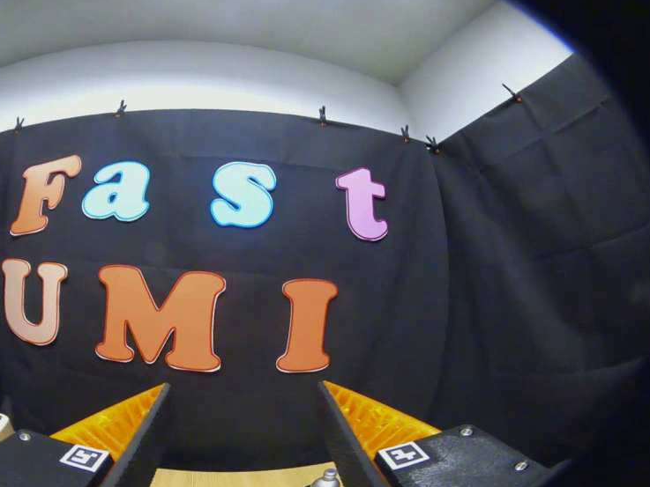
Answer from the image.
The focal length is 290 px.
Operator: which one is more distant the wooden table @ 266,481 or the spot at pixel 358,171
Robot: the spot at pixel 358,171
Operator: Is the spot at pixel 181,472 further away from the camera than the spot at pixel 136,104? Write 1 for yes and 0 for no.
Robot: 0
Operator: Check: the spot at pixel 295,203 nearer than 2 m to camera? Write 1 for yes and 0 for no.
Robot: 1
Operator: distance camera the spot at pixel 491,256
Give it in m.
Robot: 1.010 m
Operator: delta depth the spot at pixel 362,116 vs the spot at pixel 257,212? Give it in m.
Robot: 0.813 m
Operator: Determine the distance from the wooden table @ 266,481 to the spot at pixel 491,256. Give it in m.
Robot: 1.142 m
